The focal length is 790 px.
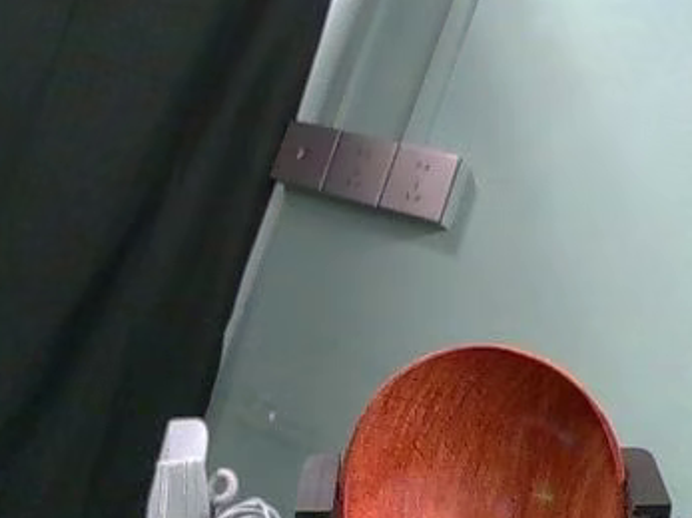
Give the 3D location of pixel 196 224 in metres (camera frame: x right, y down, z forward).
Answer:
(-0.185, -0.045, 1.004)

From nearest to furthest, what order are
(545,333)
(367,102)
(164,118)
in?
(545,333) → (164,118) → (367,102)

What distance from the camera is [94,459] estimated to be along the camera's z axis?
100.4 centimetres

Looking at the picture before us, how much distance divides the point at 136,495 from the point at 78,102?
0.47 metres

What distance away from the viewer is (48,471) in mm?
973

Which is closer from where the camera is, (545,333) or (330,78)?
(545,333)

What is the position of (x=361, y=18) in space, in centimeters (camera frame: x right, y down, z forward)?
(2.2, -33.9, 108.8)

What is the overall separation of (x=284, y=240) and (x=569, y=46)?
17.46 inches

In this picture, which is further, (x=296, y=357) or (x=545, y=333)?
(x=296, y=357)

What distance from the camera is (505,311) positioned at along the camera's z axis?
2.951 feet

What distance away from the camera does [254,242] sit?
1.05m

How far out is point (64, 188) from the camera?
90.2 cm

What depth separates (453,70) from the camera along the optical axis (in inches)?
39.29

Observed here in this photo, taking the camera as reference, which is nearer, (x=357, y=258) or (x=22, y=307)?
(x=22, y=307)

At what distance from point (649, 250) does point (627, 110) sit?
6.64 inches

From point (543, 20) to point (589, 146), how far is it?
182 millimetres

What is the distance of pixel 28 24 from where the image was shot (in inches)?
33.06

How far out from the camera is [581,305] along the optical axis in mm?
861

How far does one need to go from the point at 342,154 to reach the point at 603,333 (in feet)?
1.25

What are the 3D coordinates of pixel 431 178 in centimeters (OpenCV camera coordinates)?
(10.1, -9.6, 91.7)

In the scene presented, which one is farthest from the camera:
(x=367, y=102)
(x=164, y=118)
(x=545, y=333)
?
(x=367, y=102)

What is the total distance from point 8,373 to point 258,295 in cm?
30.3

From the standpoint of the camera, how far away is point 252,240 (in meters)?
1.05
